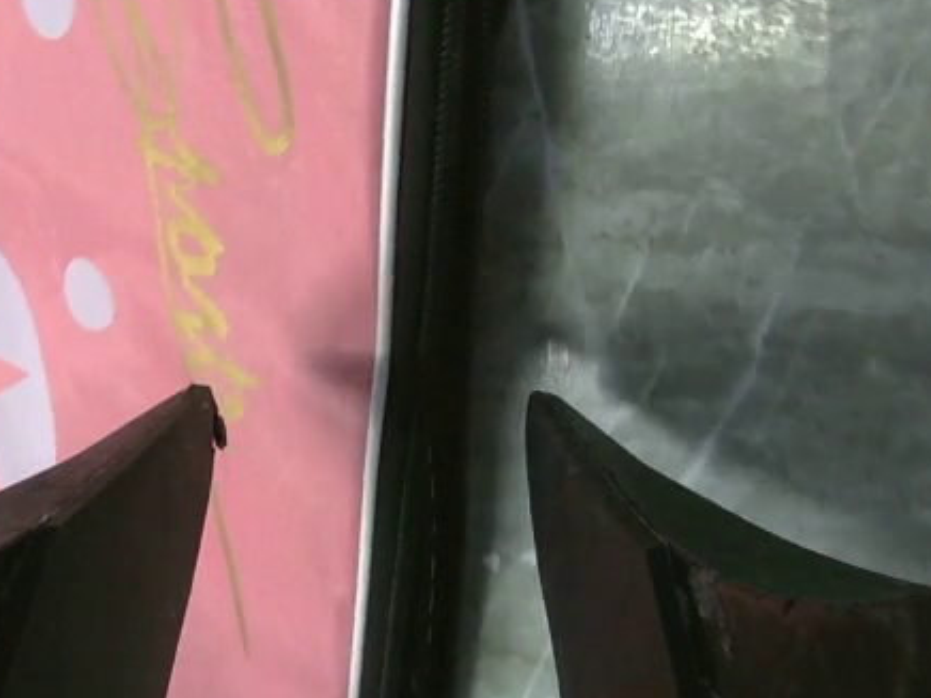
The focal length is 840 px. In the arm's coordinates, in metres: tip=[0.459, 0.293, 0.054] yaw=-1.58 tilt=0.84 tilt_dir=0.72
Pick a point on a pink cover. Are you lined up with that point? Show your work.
Pink cover: at (92, 20)
Spot straight below the gripper: (378, 403)
Gap right in the image ≈ -0.072 m
Gap up in the image ≈ 0.068 m
Image right, in the arm's axes = (cos(yaw), sin(yaw)) = (cos(-1.58), sin(-1.58)) = (-0.009, -1.000)
Image up, in the arm's axes = (-sin(yaw), cos(yaw)) = (1.000, -0.009)
Move = gap right · image right + gap up · image up = -0.072 · (-0.009, -1.000) + 0.068 · (1.000, -0.009) = (0.069, 0.071) m
Target = tip + move = (0.459, 0.293) + (0.069, 0.071) = (0.528, 0.364) m
Distance to move = √(0.069² + 0.071²) = 0.099 m
Lined up (within 0.02 m)? 0.099 ≥ 0.02, so no
